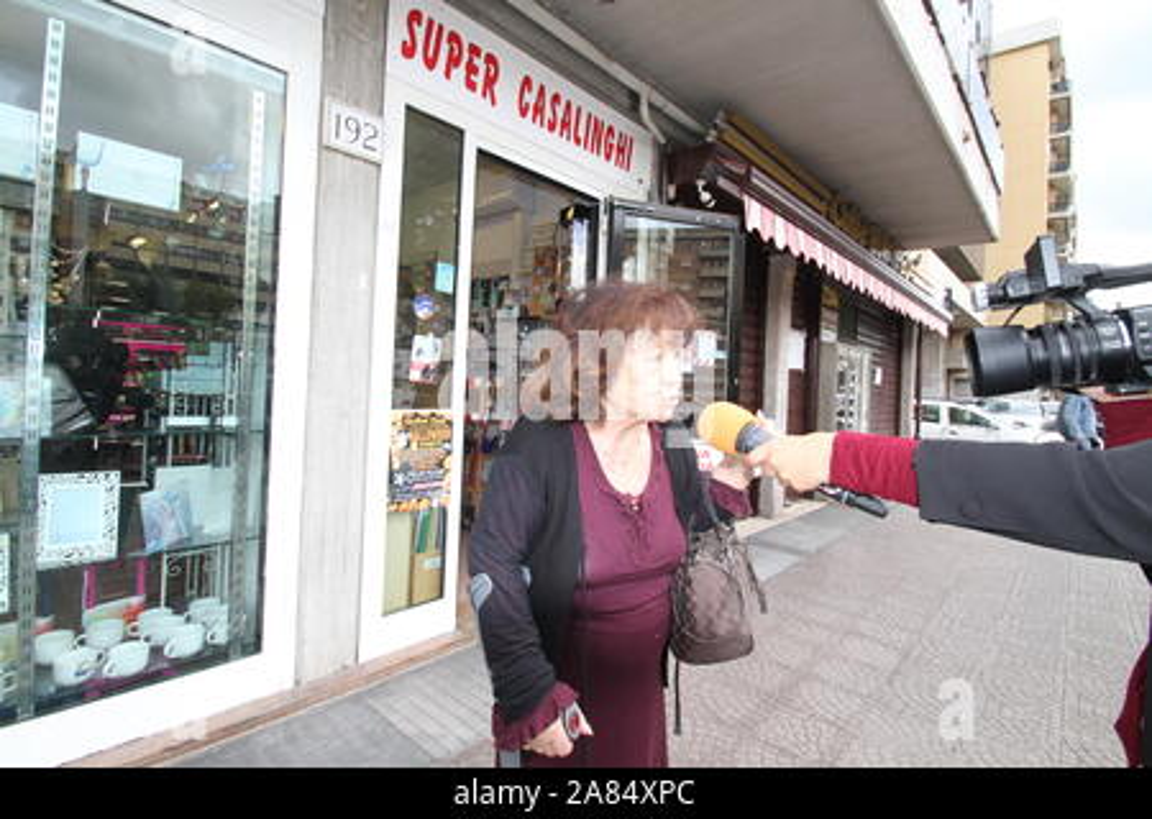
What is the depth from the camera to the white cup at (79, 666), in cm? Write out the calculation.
Edges: (51, 666), (99, 666)
Real size across the line of sight ≈ 17.7 cm
Size in pixels = 99 − 51 = 48 px
Focal length ≈ 550 px
Depth = focal length × real size / size in pixels = 550 × 17.7 / 48 = 202.8 cm
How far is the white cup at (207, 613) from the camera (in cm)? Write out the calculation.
Edges: (186, 612), (227, 615)
Real size across the line of sight ≈ 17.7 cm
Size in pixels = √((227 − 186)² + (615 − 612)²) = 41 px
Depth = focal length × real size / size in pixels = 550 × 17.7 / 41 = 237.4 cm
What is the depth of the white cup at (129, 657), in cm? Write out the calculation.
Edges: (104, 659), (149, 659)
Real size across the line of sight ≈ 17.5 cm
Size in pixels = 149 − 104 = 45 px
Depth = focal length × real size / size in pixels = 550 × 17.5 / 45 = 213.9 cm
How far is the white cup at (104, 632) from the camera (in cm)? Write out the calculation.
Edges: (83, 634), (125, 633)
Real size across the line of sight ≈ 16.2 cm
Size in pixels = √((125 − 83)² + (634 − 633)²) = 42 px
Depth = focal length × real size / size in pixels = 550 × 16.2 / 42 = 212.1 cm
